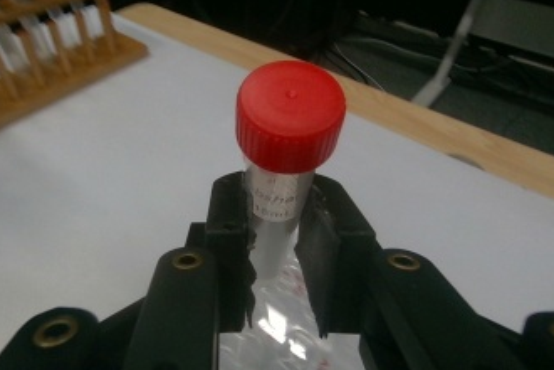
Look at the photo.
- the red cap breadth: 1.8 centimeters
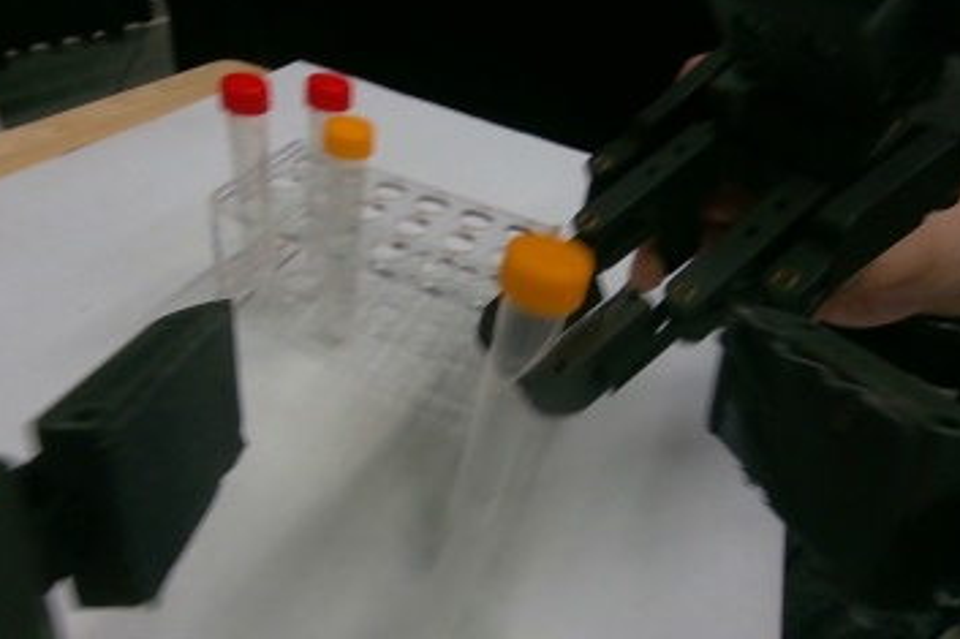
- the orange cap at x=547, y=265 breadth: 2.1 centimeters
